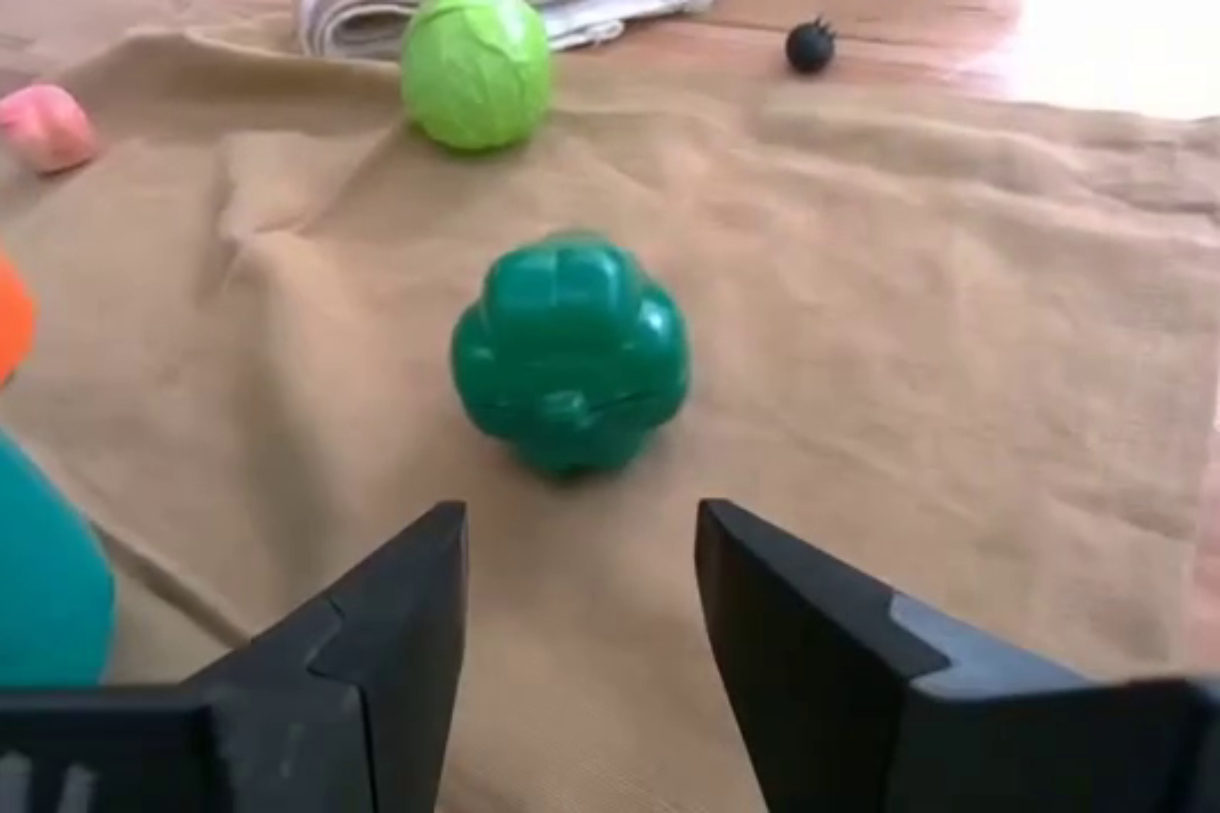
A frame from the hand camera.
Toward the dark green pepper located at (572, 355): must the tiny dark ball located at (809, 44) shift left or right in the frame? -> left
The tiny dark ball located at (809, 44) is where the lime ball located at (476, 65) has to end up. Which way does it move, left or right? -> right
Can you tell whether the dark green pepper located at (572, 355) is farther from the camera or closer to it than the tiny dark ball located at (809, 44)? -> closer
